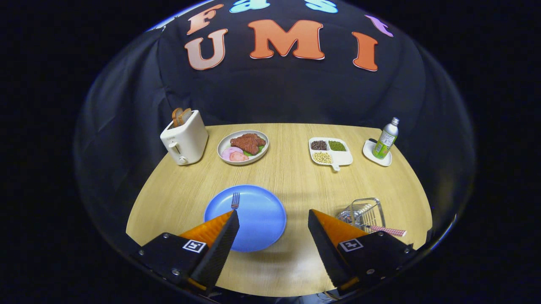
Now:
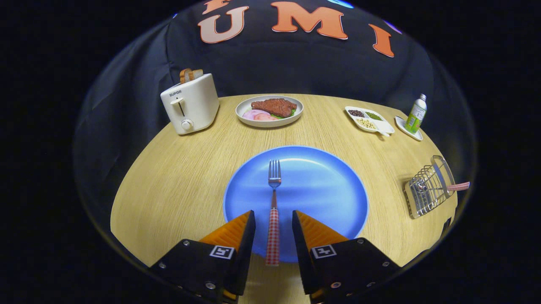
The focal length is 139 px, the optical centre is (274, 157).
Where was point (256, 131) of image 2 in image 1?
[230, 167]
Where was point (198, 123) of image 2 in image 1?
[191, 158]
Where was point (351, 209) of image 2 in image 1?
[277, 228]
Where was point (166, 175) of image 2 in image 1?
[171, 196]
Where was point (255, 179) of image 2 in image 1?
[223, 204]
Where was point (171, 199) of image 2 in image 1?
[176, 213]
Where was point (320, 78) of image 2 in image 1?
[296, 105]
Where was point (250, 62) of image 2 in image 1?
[234, 92]
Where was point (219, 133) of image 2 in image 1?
[206, 167]
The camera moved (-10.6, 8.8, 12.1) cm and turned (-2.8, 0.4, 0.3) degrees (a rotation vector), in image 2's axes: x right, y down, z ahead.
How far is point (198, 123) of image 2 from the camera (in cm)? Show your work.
In image 1: (191, 158)
Lens distortion: too large to triangulate
Depth by eye: about 32.4 cm
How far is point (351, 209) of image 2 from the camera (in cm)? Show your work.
In image 1: (277, 228)
Lens distortion: too large to triangulate
Depth by eye: about 16.2 cm
